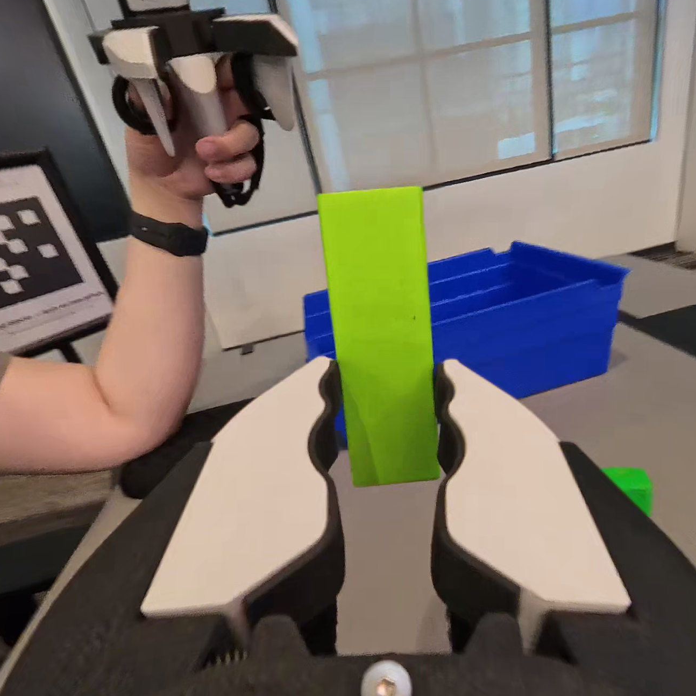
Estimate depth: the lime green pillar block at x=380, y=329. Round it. Maybe 13 cm.
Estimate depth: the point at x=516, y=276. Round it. Maybe 55 cm.
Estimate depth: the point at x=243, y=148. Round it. Maybe 34 cm.
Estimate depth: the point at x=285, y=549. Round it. Maybe 7 cm.
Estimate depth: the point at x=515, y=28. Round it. Maybe 265 cm.
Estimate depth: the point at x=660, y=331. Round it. Maybe 45 cm.
